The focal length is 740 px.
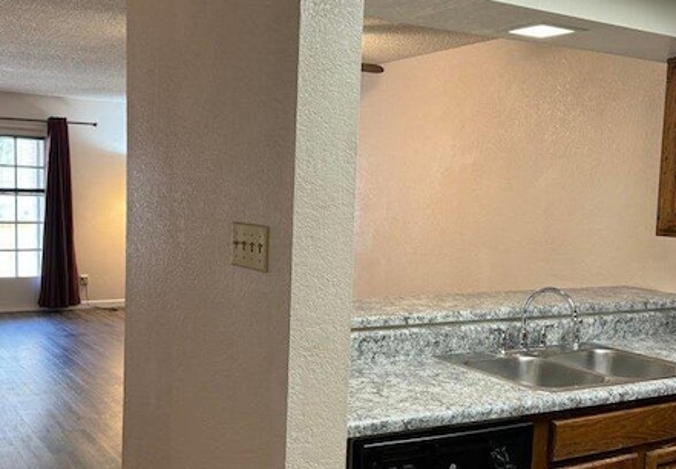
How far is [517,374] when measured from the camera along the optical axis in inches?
104

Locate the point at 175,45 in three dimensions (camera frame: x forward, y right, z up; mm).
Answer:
(2122, -468, 545)

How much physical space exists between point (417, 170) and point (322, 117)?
3309 mm

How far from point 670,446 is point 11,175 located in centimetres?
736

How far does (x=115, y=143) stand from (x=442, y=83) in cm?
504

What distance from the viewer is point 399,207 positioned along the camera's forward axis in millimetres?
4998

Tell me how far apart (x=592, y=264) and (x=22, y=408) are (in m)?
3.44

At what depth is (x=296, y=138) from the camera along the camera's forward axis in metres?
1.55

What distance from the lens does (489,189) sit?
4322 millimetres

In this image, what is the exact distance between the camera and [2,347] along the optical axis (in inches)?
246

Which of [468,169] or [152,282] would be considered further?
[468,169]

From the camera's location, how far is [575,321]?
2.86m

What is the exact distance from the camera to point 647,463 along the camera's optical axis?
2317 millimetres

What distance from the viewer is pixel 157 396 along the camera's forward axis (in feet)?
7.56

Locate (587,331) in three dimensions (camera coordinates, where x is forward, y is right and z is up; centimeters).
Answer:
(296, 98, -38)

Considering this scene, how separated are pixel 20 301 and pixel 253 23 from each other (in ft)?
24.0

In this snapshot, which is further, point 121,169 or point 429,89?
point 121,169

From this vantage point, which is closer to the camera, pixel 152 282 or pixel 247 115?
pixel 247 115

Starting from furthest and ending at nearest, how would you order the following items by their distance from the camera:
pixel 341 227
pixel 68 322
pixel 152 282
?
1. pixel 68 322
2. pixel 152 282
3. pixel 341 227

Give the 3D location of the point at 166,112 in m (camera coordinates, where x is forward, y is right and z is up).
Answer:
(2.18, -0.51, 0.36)

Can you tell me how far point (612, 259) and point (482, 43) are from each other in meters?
1.50

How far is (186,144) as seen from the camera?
2044mm

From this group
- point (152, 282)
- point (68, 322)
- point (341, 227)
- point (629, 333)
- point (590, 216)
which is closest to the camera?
point (341, 227)
